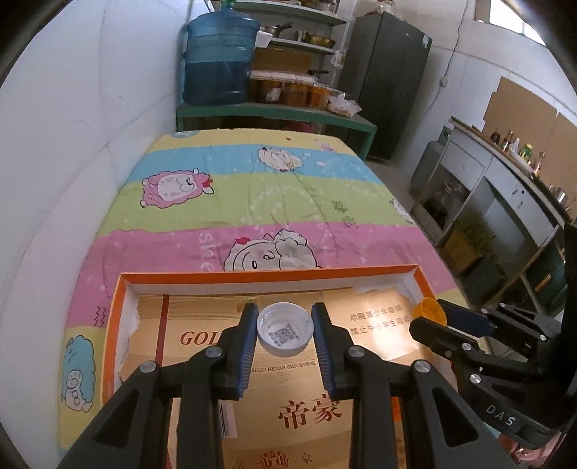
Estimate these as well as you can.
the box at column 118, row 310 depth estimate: 137 mm
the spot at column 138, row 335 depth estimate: 146 mm
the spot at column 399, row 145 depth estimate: 1866 mm
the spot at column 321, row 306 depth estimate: 114 mm
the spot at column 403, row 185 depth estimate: 1678 mm
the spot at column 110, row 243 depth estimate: 206 mm
